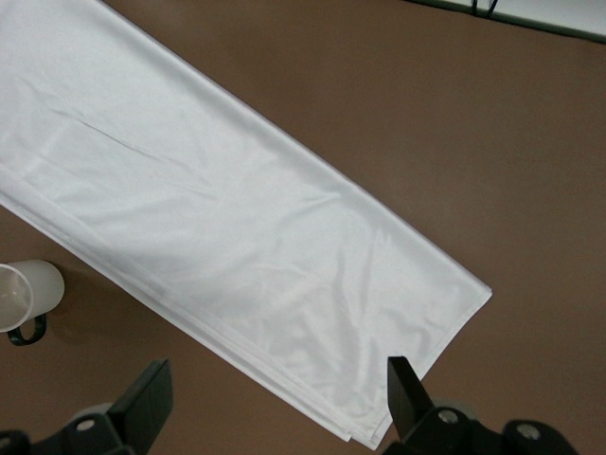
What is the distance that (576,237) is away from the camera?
63.1 centimetres

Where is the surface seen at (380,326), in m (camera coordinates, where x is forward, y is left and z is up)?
(0.614, -0.126, -0.163)

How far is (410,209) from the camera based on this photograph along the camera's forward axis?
2.012 ft

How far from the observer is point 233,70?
0.592 m

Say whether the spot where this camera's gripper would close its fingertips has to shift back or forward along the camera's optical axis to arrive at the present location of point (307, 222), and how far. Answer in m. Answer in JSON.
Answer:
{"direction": "forward", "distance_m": 0.439}

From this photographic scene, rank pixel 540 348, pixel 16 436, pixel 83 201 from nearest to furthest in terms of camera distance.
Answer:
pixel 16 436 → pixel 83 201 → pixel 540 348

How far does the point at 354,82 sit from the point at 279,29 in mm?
149

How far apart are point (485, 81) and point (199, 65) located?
1.564ft

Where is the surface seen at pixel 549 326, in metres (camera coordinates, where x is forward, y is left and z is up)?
(0.633, -0.427, -0.170)

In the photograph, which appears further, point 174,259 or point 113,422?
point 174,259

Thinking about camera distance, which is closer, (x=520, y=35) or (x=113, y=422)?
(x=113, y=422)

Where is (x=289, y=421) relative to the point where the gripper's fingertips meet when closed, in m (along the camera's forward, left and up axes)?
(0.446, 0.016, -0.262)

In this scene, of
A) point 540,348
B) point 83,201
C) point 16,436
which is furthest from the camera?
point 540,348

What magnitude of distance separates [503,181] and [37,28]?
2.605ft

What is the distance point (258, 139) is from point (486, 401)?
0.593 m

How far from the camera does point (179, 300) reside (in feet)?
1.932

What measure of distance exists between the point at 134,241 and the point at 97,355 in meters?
0.197

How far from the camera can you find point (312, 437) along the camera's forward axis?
61.4 centimetres

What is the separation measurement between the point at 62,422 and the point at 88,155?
0.433m

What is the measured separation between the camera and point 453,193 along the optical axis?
0.617m

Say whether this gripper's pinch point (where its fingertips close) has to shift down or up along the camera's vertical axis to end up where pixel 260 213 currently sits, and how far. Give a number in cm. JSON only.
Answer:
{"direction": "up", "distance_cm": 8.5}

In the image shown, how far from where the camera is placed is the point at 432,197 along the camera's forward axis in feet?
2.018

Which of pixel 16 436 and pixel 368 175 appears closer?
pixel 16 436

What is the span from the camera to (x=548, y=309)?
63.2cm

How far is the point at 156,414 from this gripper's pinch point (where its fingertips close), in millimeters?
54

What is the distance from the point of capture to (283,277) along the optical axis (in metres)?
0.603

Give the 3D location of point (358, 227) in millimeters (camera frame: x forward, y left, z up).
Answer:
(607, -88, 2)
